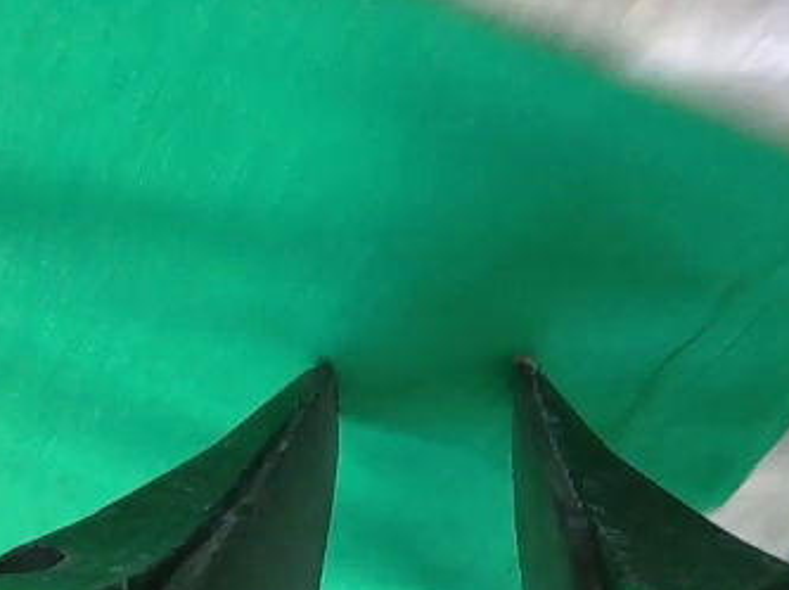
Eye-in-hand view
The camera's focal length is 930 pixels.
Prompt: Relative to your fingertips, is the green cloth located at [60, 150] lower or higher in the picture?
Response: The green cloth located at [60, 150] is higher in the picture.

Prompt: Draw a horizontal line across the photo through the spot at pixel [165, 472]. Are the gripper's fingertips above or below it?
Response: In the photo, the gripper's fingertips are above the spot at pixel [165, 472].

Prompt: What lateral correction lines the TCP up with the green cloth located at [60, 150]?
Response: Something like 0.052 m left.

